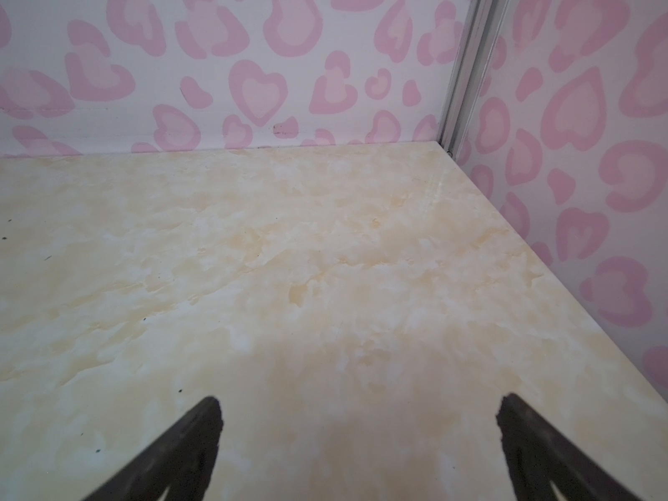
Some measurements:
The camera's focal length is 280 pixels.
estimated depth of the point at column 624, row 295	24.5 cm
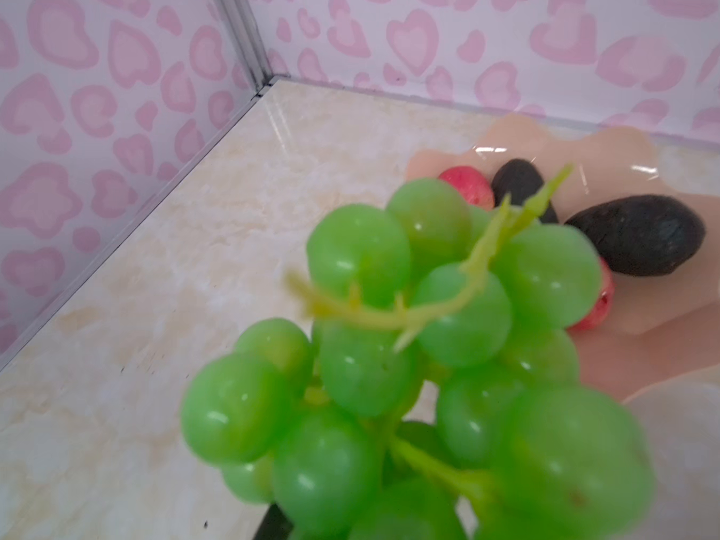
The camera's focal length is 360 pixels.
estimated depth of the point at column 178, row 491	28.3 cm
